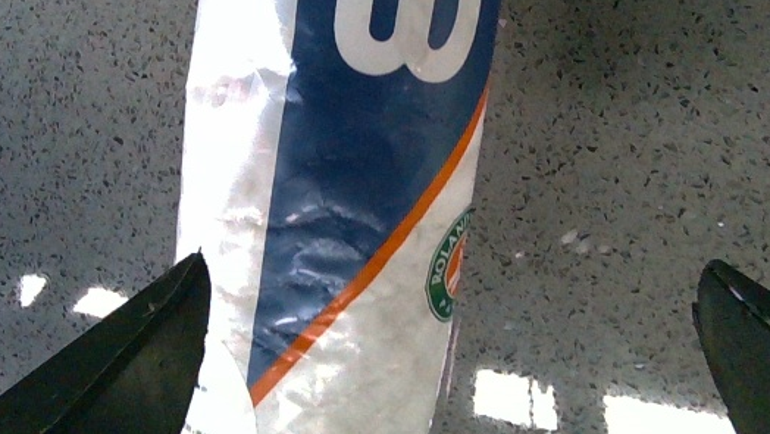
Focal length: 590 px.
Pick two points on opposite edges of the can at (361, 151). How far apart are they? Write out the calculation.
Physical size ≈ 6.7 cm
Opposite edges: (186, 133), (475, 164)
Apparent size = √((475 − 186)² + (164 − 133)²) = 291 px
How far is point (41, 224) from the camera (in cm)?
22.6
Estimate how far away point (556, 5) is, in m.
0.174
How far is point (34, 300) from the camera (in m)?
0.231
